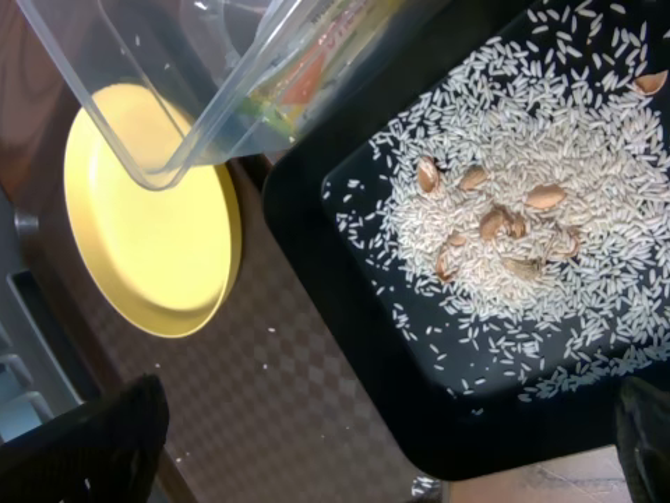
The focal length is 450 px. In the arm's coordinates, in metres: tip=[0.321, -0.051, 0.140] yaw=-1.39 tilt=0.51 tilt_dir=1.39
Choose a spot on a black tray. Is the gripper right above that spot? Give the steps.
Black tray: pixel (359, 348)
Spot straight below the gripper: (523, 254)
Gap right in the image ≈ -0.081 m
Gap up in the image ≈ -0.059 m
Image right, in the arm's axes = (cos(yaw), sin(yaw)) = (cos(-1.39), sin(-1.39)) = (0.180, -0.984)
Image up, in the arm's axes = (-sin(yaw), cos(yaw)) = (0.984, 0.180)
Move = gap right × image right + gap up × image up = -0.081 × (0.180, -0.984) + (-0.059) × (0.984, 0.180) = (-0.073, 0.069) m
Goal = tip + move = (0.321, -0.051) + (-0.073, 0.069) = (0.248, 0.018) m
Distance to move = √((-0.073)² + 0.069²) = 0.100 m
Lined up (within 0.02 m)? 0.100 ≥ 0.02, so no
